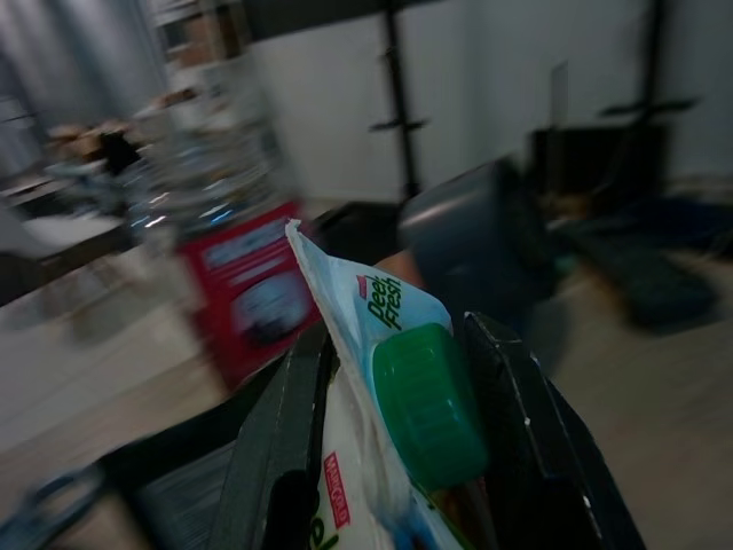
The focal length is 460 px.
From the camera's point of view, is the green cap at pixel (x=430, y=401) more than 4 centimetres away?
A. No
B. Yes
B. Yes

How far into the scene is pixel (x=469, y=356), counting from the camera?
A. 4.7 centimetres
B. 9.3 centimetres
B. 9.3 centimetres

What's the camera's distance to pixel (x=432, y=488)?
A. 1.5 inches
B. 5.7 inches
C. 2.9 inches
C. 2.9 inches

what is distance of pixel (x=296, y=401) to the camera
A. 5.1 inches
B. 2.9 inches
B. 2.9 inches

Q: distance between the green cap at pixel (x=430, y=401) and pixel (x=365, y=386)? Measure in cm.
1.1 centimetres.

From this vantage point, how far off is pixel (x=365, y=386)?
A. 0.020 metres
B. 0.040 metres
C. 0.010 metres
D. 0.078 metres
D. 0.078 metres

